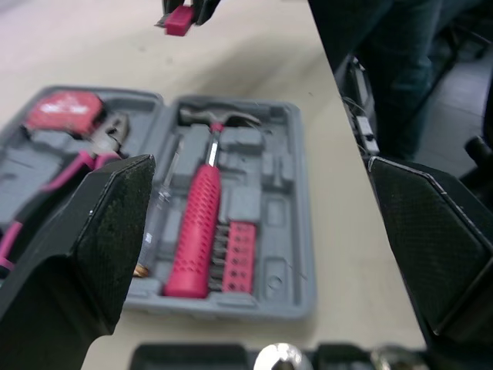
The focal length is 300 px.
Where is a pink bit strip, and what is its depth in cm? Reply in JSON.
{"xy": [238, 259], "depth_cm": 17.7}
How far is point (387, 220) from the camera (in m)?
0.09
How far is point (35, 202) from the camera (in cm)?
19.5
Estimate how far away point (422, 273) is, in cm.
7.1
